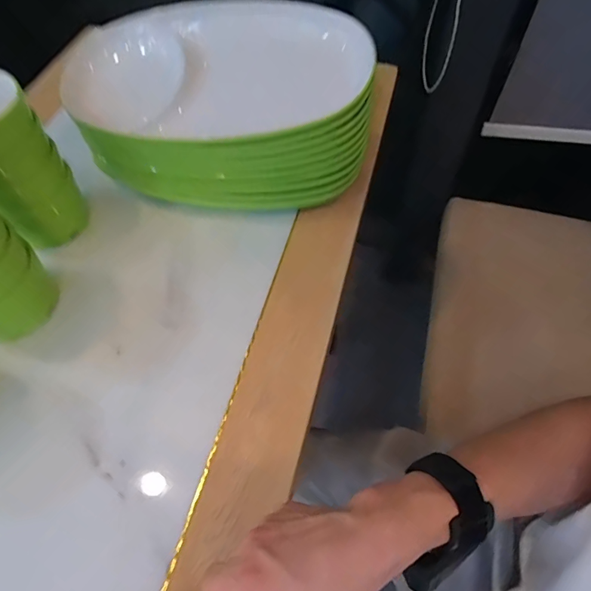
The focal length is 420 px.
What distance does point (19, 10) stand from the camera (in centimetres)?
154.5

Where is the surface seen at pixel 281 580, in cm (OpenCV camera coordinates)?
(-0.9, 17.8, 25.5)

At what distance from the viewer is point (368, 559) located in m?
0.246

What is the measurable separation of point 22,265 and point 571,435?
52.6 cm

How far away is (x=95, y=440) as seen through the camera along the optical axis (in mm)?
396

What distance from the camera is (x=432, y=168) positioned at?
3.821ft

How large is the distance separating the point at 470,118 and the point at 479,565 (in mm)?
919

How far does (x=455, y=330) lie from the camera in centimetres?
69.5

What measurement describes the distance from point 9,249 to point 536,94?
92.8 cm

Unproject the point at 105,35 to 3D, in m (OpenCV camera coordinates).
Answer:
(-0.219, -0.300, 0.498)

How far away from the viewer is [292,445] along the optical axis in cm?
39.7

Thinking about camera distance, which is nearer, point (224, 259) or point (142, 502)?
point (142, 502)

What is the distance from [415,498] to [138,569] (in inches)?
9.63

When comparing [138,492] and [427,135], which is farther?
[427,135]

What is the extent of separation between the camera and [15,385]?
431mm

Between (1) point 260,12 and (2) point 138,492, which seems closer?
(2) point 138,492

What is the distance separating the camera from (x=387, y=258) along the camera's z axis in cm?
143.9

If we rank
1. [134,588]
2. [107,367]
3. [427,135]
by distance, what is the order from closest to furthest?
[134,588]
[107,367]
[427,135]

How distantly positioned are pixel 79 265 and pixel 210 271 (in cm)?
16.0

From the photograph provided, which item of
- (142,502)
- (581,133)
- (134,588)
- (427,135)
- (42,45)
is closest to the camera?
(134,588)

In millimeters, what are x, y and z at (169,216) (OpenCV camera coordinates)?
(-163, -102, 551)

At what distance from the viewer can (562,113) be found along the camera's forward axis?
0.828 meters
